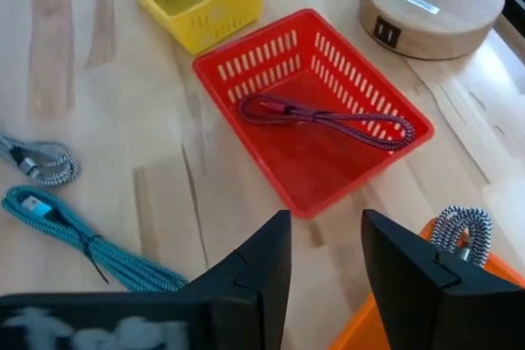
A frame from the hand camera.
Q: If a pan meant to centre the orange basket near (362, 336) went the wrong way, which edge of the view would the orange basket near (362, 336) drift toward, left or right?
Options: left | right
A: right
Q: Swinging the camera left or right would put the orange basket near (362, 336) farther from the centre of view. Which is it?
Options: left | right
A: left
